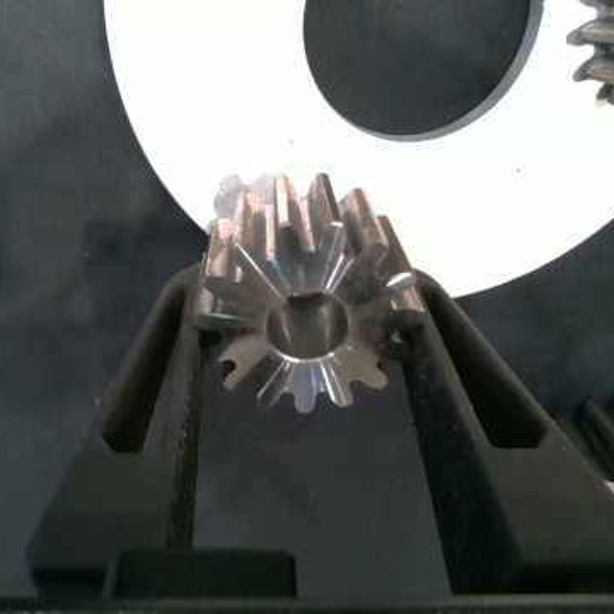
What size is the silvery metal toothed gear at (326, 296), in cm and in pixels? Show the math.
Actual span: about 3.9 cm
Edge pixels: (201, 270), (418, 315)
Apparent span = sqrt((418 - 201)^2 + (315 - 270)^2) = 222 px
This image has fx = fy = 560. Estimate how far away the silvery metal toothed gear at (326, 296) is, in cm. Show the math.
Distance from the camera = focal length * actual span / apparent span = 560 * 3.9 / 222 = 9.8 cm
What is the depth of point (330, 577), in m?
0.21
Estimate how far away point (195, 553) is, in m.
0.06
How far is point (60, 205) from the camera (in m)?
0.15
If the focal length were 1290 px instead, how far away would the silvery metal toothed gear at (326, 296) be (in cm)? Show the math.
Distance from the camera = focal length * actual span / apparent span = 1290 * 3.9 / 222 = 22.7 cm
